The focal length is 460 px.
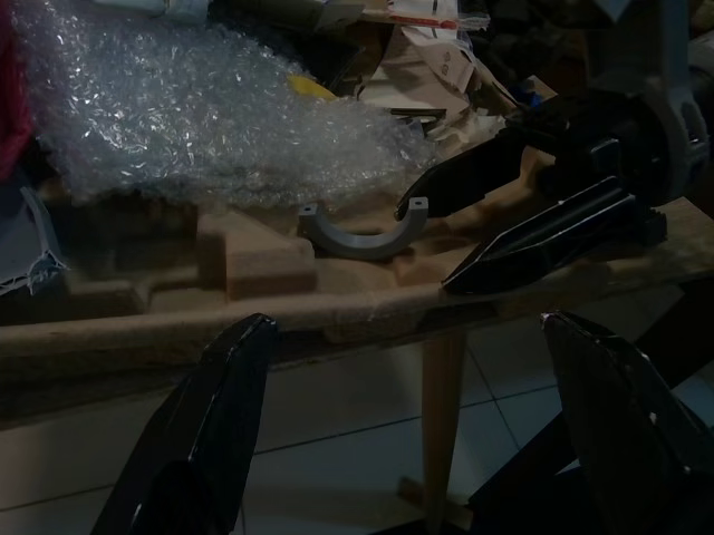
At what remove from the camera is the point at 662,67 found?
18.8 centimetres

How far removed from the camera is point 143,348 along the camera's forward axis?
184 millimetres

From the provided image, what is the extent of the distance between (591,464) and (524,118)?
0.196 meters

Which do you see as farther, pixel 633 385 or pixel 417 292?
pixel 417 292

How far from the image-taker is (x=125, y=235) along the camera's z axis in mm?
218

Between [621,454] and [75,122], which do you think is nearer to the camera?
[621,454]

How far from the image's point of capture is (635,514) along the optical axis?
0.235 ft

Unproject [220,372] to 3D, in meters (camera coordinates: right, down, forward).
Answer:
(-0.025, 0.019, 0.080)

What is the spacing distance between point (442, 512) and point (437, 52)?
0.663m

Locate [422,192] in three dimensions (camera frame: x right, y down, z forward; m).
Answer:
(0.032, -0.040, 0.243)

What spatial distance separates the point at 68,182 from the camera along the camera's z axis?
18.8 cm

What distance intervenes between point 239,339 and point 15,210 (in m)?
0.165

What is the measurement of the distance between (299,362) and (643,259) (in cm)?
20.1

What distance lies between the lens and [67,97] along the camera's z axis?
18.9cm

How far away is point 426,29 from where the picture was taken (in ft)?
1.084

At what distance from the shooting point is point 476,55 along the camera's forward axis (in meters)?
0.406

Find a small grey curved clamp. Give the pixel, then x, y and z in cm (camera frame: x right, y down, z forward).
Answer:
(364, 247), at (0.1, -0.9, 23.5)

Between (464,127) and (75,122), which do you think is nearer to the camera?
(75,122)
